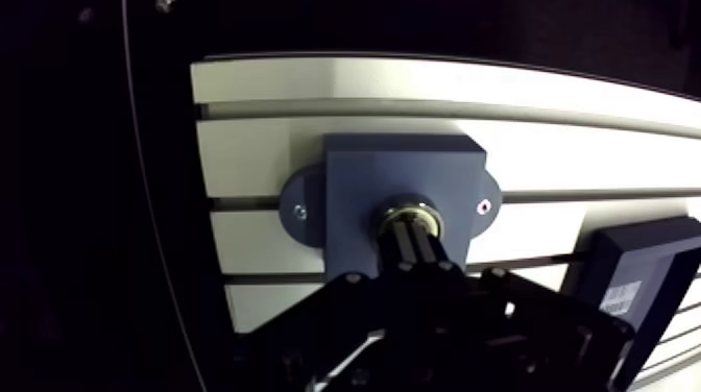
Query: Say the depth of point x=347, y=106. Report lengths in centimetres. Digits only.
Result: 19.2
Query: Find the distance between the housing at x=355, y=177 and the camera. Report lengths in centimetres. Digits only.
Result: 17.6
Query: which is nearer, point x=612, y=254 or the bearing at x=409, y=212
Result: bearing at x=409, y=212
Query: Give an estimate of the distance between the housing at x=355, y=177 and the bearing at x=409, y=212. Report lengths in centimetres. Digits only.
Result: 2.9
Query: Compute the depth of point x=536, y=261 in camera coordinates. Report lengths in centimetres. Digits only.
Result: 25.0
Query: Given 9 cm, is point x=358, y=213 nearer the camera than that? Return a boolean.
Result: false
